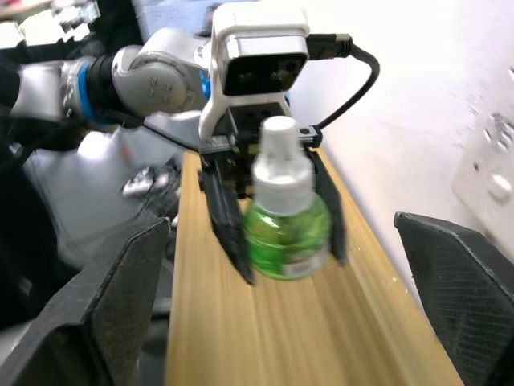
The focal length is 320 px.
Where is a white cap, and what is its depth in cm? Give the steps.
Position in the image: (283, 170)
Edge pixels: (283, 116), (283, 215)
Size in the image = 215 - 116 = 99 px
Physical size ≈ 4.5 cm
Distance = focal length * physical size / size in the image = 320 * 4.5 / 99 = 14.5 cm
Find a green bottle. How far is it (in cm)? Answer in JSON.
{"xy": [287, 225], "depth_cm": 14.8}
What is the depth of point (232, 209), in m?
0.168
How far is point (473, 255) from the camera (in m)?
0.068
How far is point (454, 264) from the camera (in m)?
0.074
